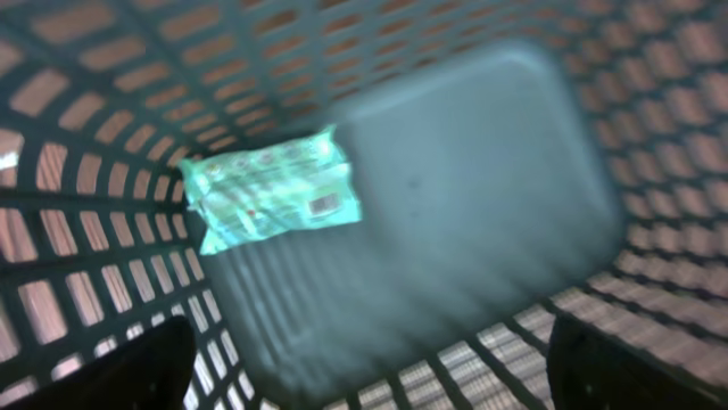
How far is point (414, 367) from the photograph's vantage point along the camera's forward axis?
30.5 cm

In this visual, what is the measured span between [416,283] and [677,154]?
0.215 metres

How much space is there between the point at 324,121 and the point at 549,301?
0.249 m

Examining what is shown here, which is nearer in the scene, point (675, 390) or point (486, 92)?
point (675, 390)

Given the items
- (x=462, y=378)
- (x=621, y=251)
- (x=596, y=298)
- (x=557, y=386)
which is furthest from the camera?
(x=621, y=251)

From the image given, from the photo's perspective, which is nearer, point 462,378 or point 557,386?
point 557,386

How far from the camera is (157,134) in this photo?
237 millimetres

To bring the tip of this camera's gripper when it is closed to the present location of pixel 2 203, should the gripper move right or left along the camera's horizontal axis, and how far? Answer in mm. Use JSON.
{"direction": "left", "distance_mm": 157}

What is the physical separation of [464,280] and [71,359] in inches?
10.76

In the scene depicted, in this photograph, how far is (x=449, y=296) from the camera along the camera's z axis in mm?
325

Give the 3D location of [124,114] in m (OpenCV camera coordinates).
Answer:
(-0.133, -0.050, 0.202)

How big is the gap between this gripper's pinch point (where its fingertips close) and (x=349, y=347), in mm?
241

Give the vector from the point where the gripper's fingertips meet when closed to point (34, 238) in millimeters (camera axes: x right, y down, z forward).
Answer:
(-150, -19, 71)

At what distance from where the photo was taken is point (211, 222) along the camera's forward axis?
0.956ft

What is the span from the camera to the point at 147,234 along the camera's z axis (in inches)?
9.98

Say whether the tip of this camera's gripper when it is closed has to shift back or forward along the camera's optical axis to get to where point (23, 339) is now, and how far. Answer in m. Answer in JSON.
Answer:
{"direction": "forward", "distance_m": 0.051}

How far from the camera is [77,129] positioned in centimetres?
18.8

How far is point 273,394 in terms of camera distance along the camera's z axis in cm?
30.6

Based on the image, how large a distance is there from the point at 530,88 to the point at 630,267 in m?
0.179

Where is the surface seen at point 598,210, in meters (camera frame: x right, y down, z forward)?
(0.211, 0.004, 0.332)

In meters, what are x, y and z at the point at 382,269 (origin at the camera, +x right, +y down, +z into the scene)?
(0.015, 0.056, 0.326)

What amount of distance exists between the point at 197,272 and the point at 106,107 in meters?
0.147

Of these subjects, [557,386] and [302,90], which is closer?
[557,386]

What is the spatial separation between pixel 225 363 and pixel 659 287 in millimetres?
327

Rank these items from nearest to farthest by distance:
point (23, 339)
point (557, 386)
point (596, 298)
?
point (557, 386), point (23, 339), point (596, 298)

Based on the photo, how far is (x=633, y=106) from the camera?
28.1 cm

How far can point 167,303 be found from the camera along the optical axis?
243 millimetres
